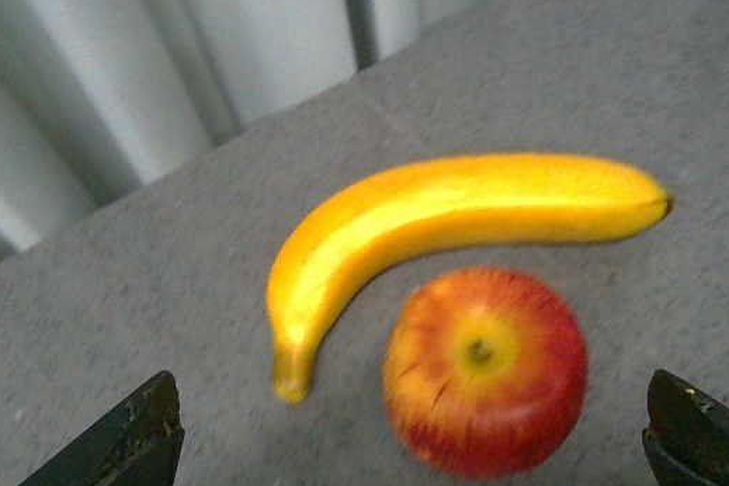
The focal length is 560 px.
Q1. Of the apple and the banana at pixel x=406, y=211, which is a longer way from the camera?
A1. The banana

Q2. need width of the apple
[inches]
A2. 2.5 inches

